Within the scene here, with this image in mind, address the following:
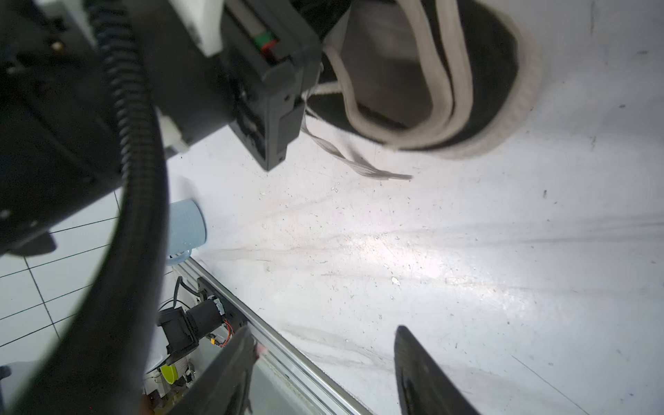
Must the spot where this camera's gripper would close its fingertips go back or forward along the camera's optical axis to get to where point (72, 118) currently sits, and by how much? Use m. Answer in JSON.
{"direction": "back", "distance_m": 0.017}

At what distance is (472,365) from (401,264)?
9.3 cm

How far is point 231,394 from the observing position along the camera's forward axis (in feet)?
0.242

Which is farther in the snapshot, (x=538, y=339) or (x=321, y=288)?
(x=321, y=288)

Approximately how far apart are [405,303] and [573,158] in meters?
0.156

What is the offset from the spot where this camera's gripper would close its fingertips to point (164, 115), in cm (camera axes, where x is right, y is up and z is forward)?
(-6.2, 8.4, -0.4)

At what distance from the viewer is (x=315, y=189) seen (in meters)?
0.264

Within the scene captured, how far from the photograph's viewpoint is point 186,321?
0.456 m

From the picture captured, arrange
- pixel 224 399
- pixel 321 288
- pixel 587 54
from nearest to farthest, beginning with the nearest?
1. pixel 224 399
2. pixel 587 54
3. pixel 321 288

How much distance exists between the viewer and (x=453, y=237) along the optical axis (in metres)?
0.181

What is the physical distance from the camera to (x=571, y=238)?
139 millimetres

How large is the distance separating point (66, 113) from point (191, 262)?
57.8cm

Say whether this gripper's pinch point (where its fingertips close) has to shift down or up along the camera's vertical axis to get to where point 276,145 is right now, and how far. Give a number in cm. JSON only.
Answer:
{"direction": "up", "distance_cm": 7.8}

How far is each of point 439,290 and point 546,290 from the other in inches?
2.67

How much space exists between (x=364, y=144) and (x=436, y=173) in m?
0.067

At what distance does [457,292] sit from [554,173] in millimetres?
102

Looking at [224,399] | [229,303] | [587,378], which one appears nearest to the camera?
[224,399]

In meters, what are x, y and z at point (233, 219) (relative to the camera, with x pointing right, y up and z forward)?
(-0.152, -0.020, 0.399)

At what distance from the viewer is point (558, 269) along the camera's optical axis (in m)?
0.146

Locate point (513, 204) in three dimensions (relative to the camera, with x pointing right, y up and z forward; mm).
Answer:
(126, 2, 153)

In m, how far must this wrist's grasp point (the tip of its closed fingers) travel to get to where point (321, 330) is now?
0.241

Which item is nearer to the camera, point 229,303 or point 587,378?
point 587,378

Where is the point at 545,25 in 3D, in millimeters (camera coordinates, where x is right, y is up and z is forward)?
(123, 93, 128)

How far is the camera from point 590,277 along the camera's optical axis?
137 millimetres

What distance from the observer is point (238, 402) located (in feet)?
0.262

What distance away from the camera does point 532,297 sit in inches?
6.20

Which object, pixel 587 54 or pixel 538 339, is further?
pixel 538 339
